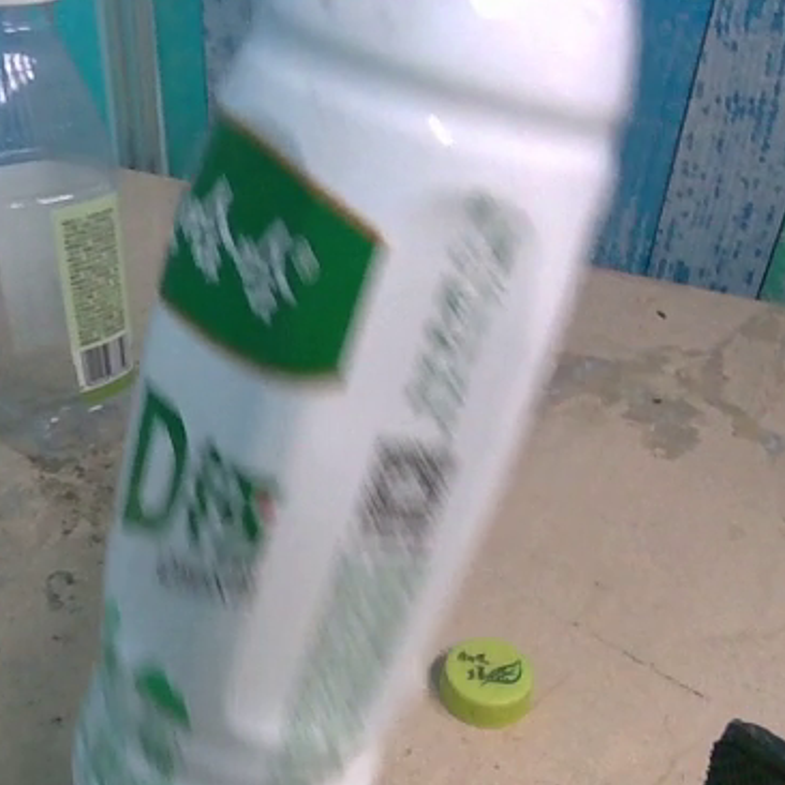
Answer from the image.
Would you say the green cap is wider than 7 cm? Nope.
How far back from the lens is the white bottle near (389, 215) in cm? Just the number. 9.4
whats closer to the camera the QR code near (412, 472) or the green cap QR code
